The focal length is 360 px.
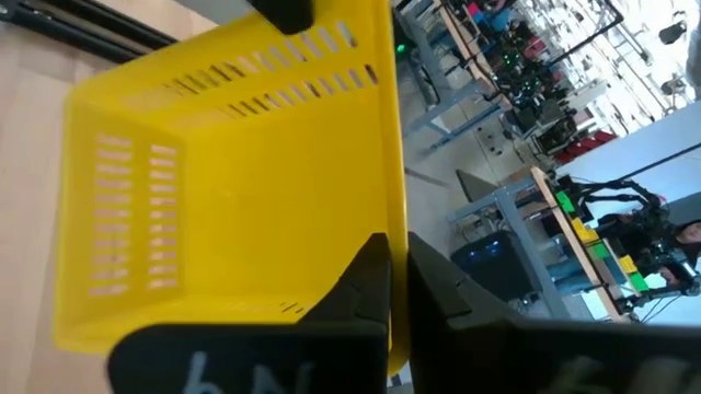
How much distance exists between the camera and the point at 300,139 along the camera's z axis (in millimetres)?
200

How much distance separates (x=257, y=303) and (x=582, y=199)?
368.2 centimetres

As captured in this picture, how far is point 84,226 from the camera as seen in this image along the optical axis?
188 millimetres

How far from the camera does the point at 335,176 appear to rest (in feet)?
0.617

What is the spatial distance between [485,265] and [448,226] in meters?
0.511

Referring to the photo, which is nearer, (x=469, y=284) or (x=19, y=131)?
(x=469, y=284)

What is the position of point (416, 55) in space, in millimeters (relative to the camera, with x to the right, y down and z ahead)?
(722, -1471, 3636)

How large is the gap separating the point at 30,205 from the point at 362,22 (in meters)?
0.337

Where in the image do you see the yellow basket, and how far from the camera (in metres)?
(230, 174), 0.219 metres

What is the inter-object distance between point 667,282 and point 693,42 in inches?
108.98

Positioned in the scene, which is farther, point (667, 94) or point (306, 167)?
point (667, 94)

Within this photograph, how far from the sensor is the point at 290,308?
0.174m

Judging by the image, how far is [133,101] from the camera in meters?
0.205

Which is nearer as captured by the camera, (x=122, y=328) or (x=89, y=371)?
(x=122, y=328)

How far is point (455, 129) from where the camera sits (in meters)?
3.720

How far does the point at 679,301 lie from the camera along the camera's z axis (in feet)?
8.907

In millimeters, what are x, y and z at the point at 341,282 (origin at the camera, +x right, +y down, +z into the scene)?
(-1, 18, 75)

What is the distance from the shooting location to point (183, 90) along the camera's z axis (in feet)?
0.652
